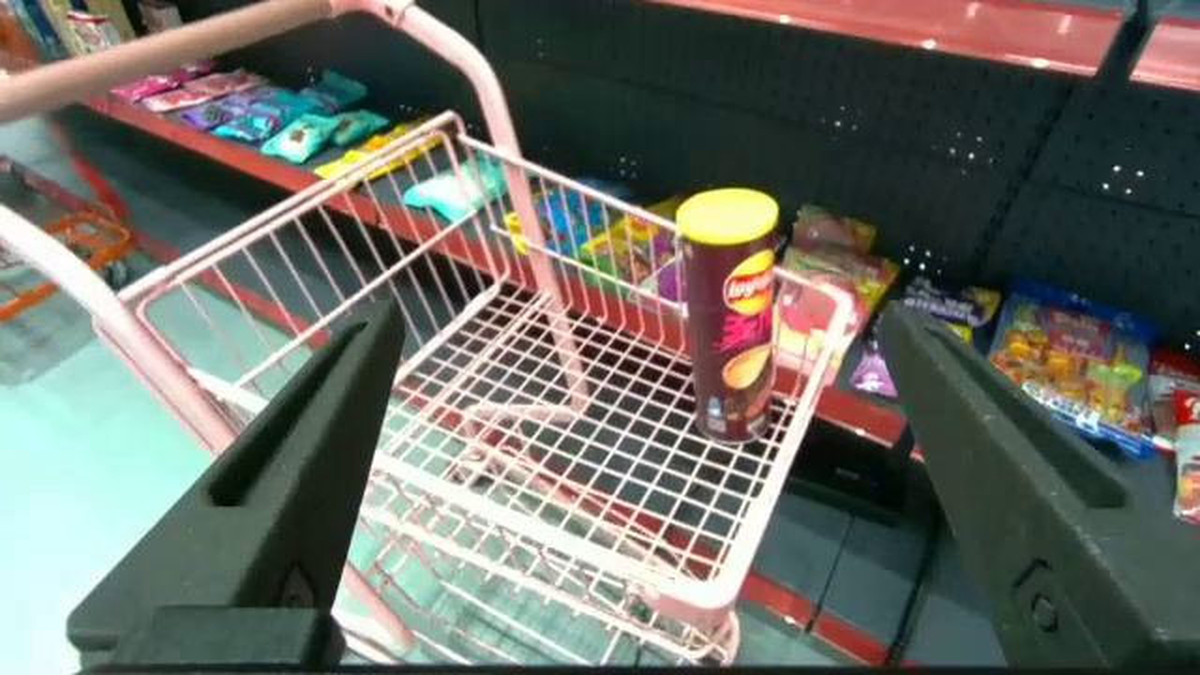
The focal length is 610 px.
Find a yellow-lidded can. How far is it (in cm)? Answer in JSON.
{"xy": [726, 218], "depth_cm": 42.0}
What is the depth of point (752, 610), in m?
0.980
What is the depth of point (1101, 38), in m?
0.409
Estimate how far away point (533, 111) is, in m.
1.060
